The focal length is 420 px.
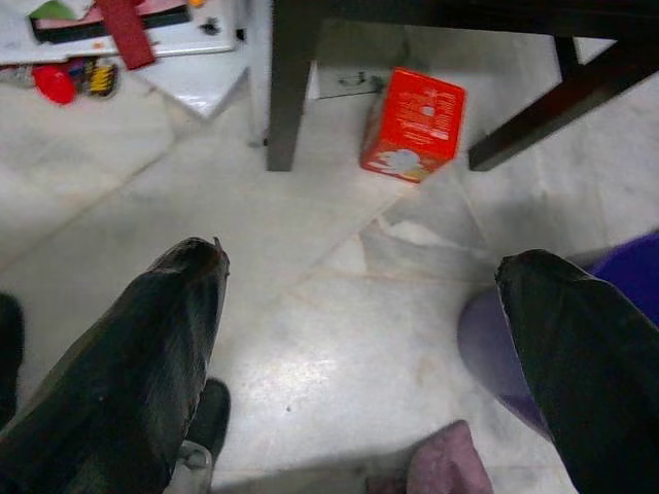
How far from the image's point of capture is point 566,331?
7.5cm

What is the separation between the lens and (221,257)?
0.096 m

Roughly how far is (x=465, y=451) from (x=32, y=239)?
69.1 cm

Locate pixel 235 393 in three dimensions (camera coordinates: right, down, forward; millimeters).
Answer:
(-135, 215, 603)

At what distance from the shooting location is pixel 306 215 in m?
0.649

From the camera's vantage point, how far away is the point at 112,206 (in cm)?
60.4

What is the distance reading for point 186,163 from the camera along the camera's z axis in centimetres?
62.2

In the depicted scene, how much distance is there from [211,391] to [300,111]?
1.261 ft

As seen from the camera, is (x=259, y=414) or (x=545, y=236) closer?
(x=259, y=414)

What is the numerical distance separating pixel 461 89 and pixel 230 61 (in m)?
0.341

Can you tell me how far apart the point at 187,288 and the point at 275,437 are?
0.597 m

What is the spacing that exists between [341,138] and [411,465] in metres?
0.494

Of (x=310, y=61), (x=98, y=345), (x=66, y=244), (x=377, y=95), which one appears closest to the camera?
(x=98, y=345)

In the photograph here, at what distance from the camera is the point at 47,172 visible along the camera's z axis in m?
0.589

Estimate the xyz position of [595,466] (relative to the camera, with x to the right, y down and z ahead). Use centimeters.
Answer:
(4.4, 3.7, 7.0)

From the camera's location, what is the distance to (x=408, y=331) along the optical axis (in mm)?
663

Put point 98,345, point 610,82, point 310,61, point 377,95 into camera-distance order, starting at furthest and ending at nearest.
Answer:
point 377,95 > point 610,82 > point 310,61 > point 98,345

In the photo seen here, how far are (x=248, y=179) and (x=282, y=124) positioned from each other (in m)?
0.163

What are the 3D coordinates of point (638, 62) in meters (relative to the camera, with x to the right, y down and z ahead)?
(0.300, -0.175, 0.409)

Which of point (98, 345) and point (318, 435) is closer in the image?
point (98, 345)

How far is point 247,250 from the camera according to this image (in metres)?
0.628

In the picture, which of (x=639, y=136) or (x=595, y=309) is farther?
(x=639, y=136)

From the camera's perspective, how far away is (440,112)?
0.575 meters
